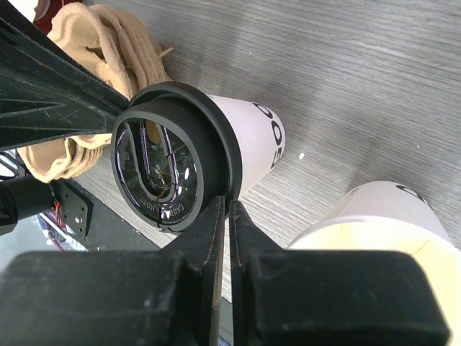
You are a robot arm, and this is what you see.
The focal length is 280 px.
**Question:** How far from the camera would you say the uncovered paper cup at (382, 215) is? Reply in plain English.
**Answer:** From where the picture was taken, the uncovered paper cup at (382, 215) is about 11.2 cm away.

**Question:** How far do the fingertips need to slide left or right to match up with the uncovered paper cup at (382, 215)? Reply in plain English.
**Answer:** The TCP must translate sideways to align with the uncovered paper cup at (382, 215), by 6.3 cm right.

